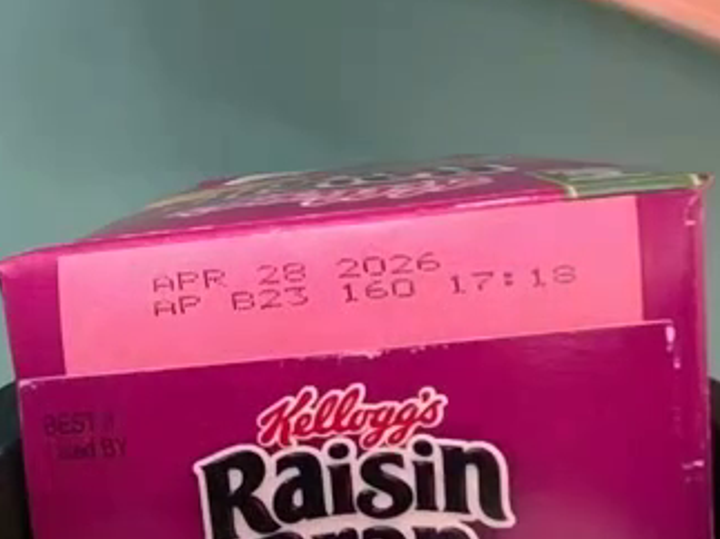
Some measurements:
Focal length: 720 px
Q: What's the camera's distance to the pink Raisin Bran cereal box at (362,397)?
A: 6.9 cm.
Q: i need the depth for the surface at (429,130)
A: 22.0 cm.
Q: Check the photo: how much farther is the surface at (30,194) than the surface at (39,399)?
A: 14.4 cm.
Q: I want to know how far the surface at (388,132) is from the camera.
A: 21.9 cm.
